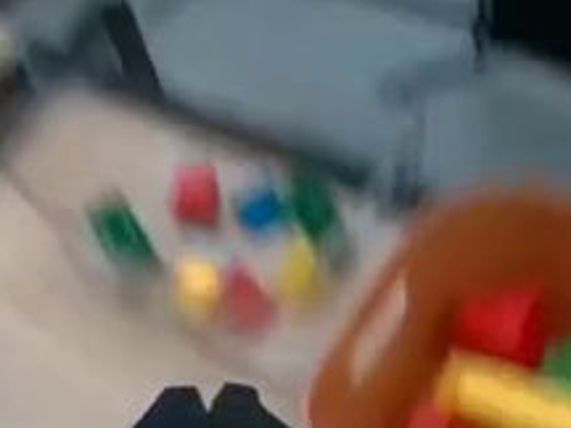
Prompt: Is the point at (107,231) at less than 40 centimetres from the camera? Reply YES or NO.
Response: NO

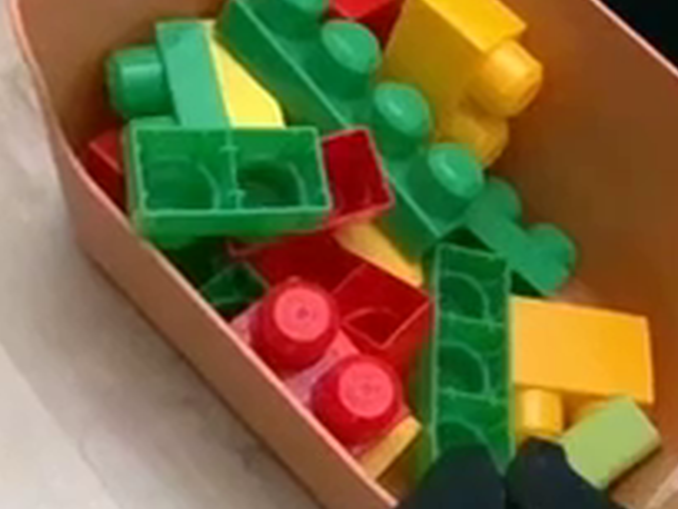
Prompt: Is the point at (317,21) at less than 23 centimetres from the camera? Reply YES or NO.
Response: NO

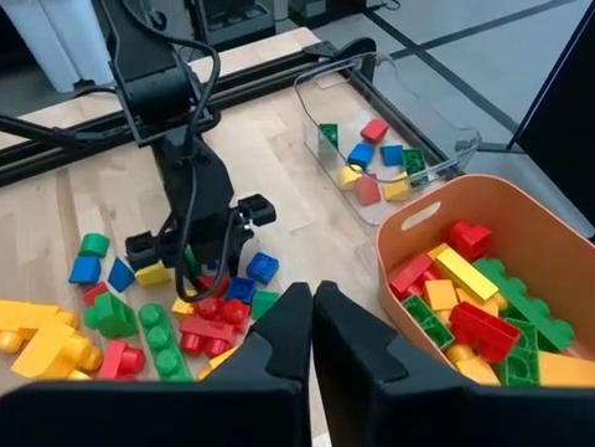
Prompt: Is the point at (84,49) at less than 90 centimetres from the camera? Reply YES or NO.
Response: NO

